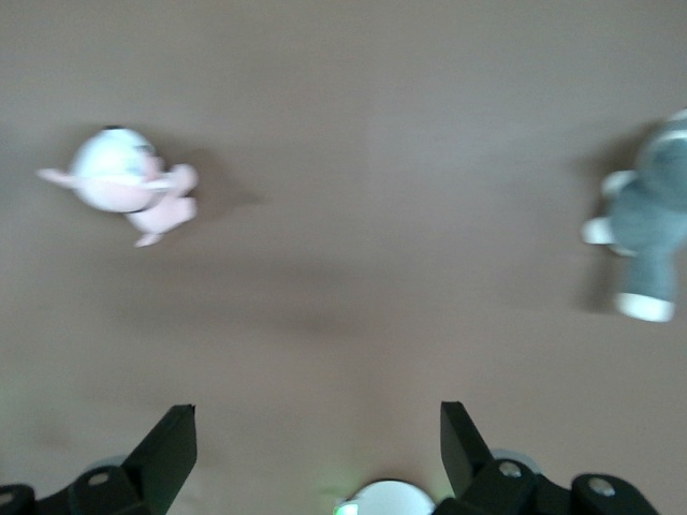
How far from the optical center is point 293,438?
0.746 metres

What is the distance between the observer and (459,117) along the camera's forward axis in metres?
0.626

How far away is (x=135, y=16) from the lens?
0.661 metres

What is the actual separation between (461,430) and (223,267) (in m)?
0.634

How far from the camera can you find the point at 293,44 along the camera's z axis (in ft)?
2.094

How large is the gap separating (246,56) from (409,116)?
27.4 cm

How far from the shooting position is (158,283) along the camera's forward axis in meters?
0.729

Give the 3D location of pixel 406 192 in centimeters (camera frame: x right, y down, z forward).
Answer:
(9.4, -10.5, 65.3)

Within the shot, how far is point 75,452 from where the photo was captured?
80.9 centimetres

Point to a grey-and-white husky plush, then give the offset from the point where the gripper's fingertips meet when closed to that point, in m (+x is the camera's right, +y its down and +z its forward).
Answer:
(655, 232), offset (0.414, -0.095, 0.373)

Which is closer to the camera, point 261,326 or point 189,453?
point 189,453

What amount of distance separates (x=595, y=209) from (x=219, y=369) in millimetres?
672

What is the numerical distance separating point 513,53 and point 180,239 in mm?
603

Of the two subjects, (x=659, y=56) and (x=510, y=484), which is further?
(x=659, y=56)

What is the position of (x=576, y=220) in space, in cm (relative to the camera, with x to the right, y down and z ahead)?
(35.1, -5.9, 62.8)

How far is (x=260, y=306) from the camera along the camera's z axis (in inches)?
28.07

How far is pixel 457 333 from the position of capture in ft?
2.231

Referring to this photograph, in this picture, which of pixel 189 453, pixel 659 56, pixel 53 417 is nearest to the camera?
pixel 189 453
